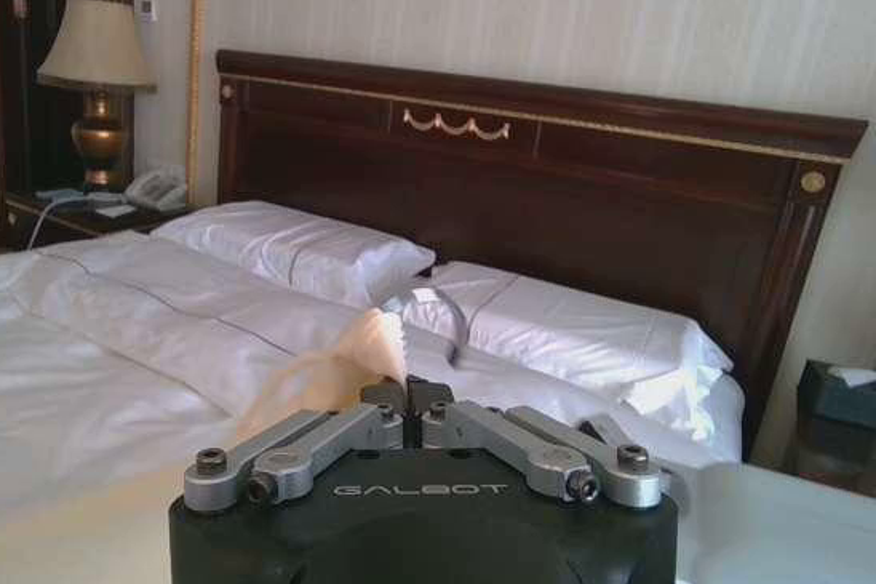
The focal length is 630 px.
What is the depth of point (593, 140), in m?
1.675
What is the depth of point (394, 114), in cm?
199.0
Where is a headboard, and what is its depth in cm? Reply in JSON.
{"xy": [573, 178], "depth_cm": 172.7}
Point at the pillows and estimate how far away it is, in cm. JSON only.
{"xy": [302, 250], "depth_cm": 184.1}
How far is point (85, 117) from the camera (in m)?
2.497
